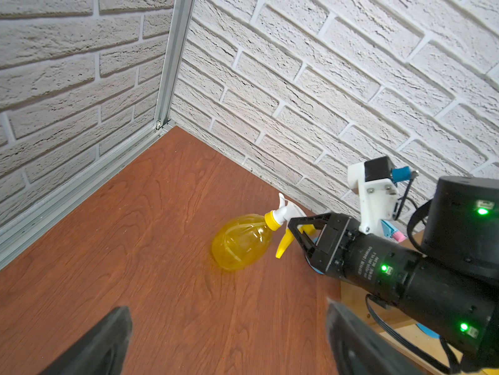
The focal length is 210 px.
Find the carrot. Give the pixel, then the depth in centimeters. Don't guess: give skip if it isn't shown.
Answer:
skip
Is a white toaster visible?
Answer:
no
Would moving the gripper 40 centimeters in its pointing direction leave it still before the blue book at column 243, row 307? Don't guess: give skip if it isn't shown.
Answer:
skip
